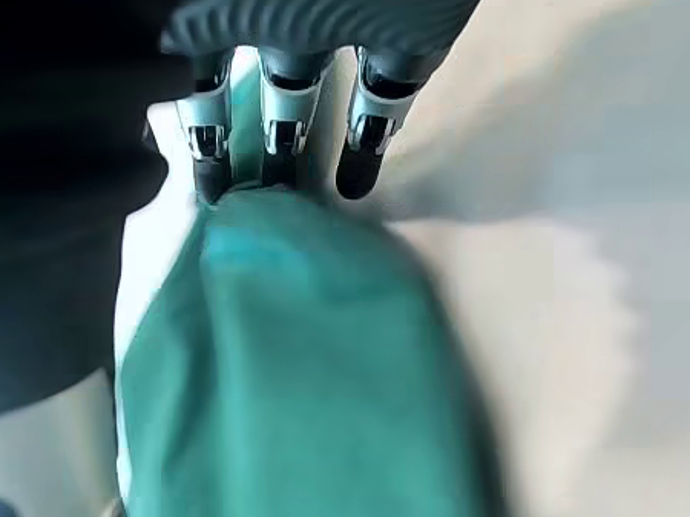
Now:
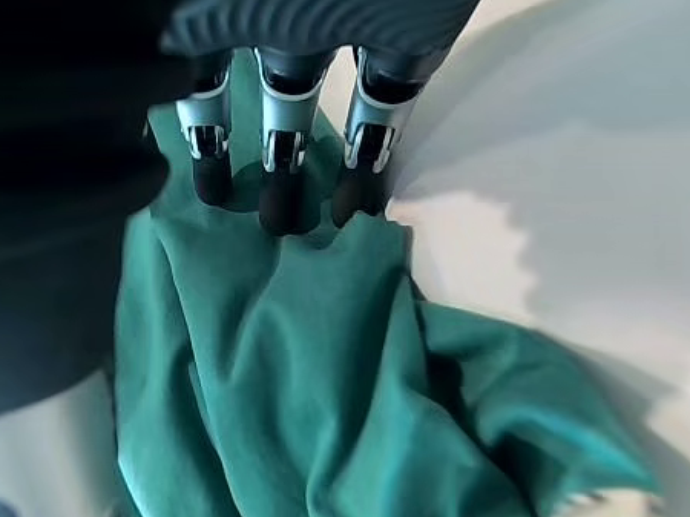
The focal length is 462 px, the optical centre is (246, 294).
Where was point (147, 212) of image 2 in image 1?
[239, 411]
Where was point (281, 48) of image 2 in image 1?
on the gripper
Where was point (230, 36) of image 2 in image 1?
on the gripper
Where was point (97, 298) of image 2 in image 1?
on the gripper
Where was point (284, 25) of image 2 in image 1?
on the gripper
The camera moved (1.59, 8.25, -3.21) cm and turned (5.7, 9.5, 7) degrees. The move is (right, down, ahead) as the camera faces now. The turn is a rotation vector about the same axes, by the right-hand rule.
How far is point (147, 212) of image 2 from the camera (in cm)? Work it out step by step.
Match in image 1: (239, 411)
Lens distortion: small
With the camera's turn undone = (239, 411) rotated by (-5.7, -9.5, -7) degrees = (178, 468)
Parallax in y = 468 - 212 = 256 px
Pixels from centre = 468 - 294 = 174 px
Depth = (focal length * move down - pixels from centre * move ahead) / parallax = (462 * 8.25 - 174 * (-3.21)) / 256 = (3811.5 - (-558.54)) / 256 = 4370.04 / 256 = 17.1 cm
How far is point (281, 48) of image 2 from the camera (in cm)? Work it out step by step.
Match in image 1: it moves with the camera, so can't triangulate
Depth by eye ~ 7.5 cm
